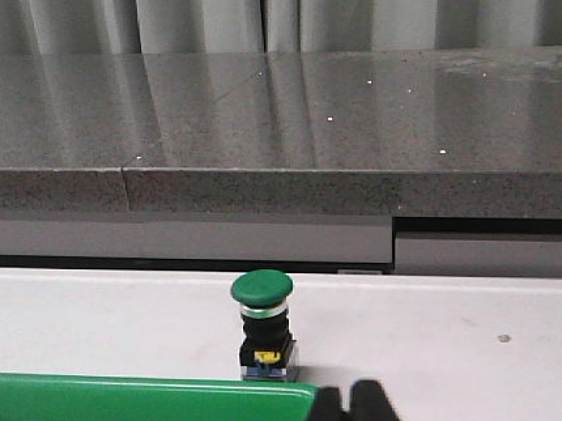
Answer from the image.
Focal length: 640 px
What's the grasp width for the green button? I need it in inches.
1.4
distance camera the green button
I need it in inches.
15.2
